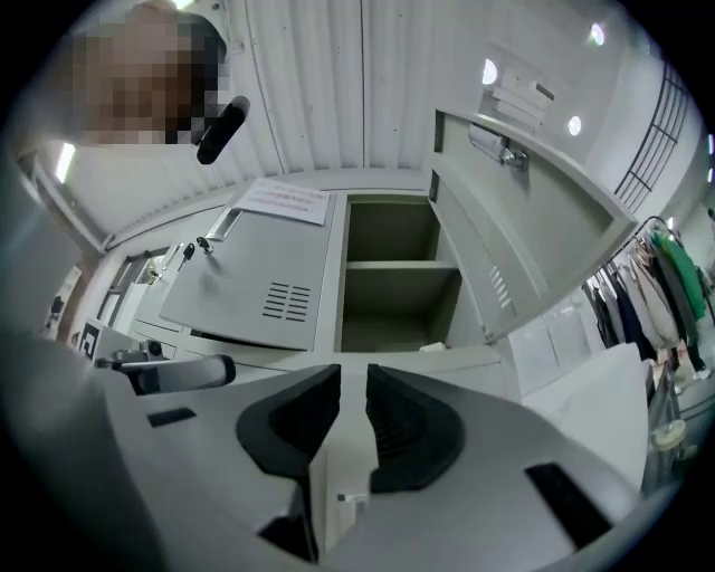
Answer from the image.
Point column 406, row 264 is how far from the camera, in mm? 381 millimeters.
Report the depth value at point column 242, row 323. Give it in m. 0.218 meters.
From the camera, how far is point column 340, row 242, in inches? 13.7 inches.
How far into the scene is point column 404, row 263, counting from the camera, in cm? 38.3 centimeters.
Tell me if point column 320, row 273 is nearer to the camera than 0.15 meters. No.
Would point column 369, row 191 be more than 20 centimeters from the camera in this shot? Yes.
